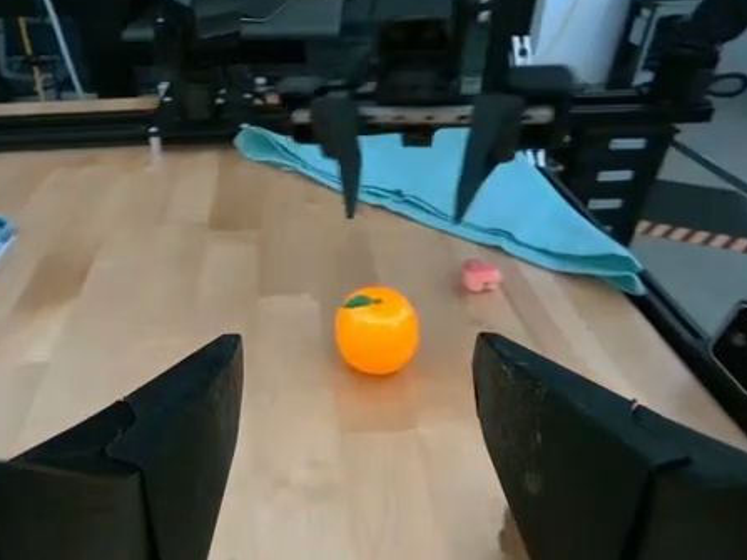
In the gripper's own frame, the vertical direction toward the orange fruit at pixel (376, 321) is down.
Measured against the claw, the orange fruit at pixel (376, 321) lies right.
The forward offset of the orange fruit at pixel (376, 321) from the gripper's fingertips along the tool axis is 0.200 m.
